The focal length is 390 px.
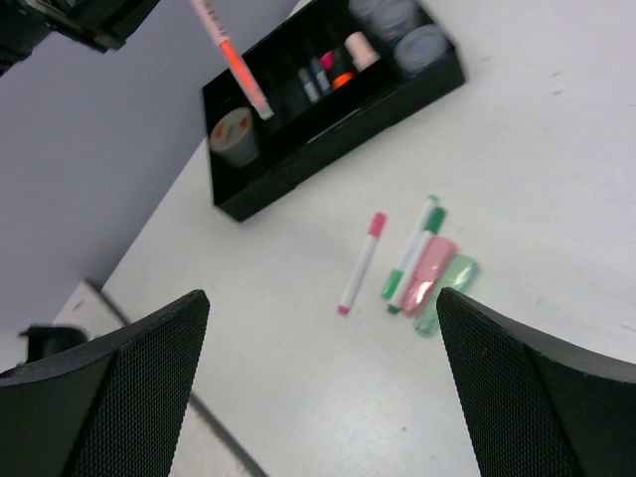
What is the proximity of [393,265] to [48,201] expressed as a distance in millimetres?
578

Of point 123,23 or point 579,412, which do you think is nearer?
point 579,412

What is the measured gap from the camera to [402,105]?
0.483 m

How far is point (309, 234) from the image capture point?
49.6cm

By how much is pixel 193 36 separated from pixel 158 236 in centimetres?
37.6

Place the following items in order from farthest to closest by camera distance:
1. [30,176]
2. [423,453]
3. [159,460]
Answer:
[30,176]
[423,453]
[159,460]

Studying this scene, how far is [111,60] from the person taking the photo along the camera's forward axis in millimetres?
636

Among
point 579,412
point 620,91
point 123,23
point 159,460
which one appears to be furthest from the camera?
point 620,91

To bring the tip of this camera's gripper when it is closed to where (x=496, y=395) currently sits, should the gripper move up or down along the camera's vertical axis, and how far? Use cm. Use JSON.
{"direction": "down", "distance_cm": 2.1}

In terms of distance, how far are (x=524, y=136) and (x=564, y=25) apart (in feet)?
0.519

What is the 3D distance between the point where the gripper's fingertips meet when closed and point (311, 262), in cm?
32.5

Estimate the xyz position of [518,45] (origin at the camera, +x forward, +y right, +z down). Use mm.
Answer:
(464, 231, -240)

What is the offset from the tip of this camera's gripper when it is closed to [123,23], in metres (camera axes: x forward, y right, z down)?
(0.065, -0.111, -0.141)

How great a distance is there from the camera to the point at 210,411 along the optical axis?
0.452 metres

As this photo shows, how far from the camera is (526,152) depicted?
39.7 cm

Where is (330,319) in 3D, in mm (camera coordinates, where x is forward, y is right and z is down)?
(426, 5, 81)

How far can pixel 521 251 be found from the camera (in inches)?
14.00

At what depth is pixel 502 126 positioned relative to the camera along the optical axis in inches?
16.73

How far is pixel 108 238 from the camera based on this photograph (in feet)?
2.362

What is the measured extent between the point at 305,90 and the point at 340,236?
29.2 centimetres

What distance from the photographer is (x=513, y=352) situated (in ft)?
0.294

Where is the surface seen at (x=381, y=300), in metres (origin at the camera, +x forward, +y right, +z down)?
(0.405, 0.057, 0.058)

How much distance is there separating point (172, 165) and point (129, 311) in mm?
300

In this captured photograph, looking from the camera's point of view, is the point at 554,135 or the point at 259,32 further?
the point at 259,32

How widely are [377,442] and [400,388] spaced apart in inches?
2.03

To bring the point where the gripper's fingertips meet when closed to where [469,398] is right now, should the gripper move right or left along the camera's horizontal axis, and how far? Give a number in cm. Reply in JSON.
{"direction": "right", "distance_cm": 4.5}

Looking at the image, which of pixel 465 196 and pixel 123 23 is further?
pixel 465 196
